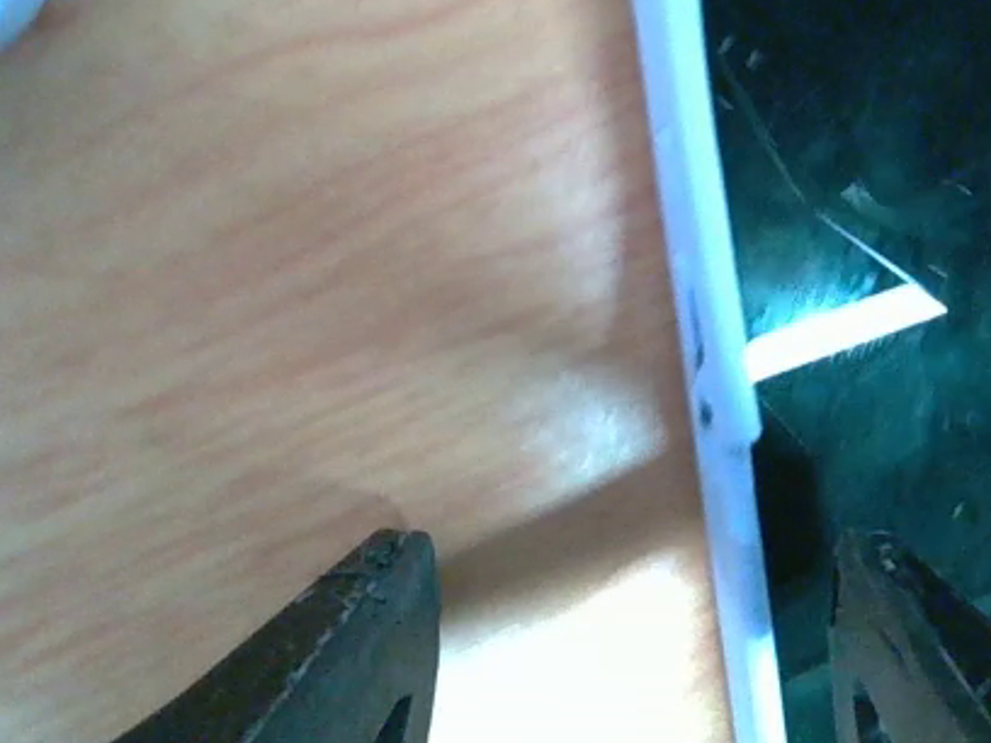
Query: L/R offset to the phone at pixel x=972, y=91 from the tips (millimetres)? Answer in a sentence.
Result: The arm's lateral step to align the jaws with the phone at pixel x=972, y=91 is 33 mm to the right.
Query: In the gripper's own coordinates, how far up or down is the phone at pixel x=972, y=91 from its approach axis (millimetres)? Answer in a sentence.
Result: In the gripper frame, the vertical correction needed to align with the phone at pixel x=972, y=91 is 45 mm up.
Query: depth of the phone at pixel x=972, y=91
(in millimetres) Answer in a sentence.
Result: The camera's distance to the phone at pixel x=972, y=91 comes out to 94 mm.
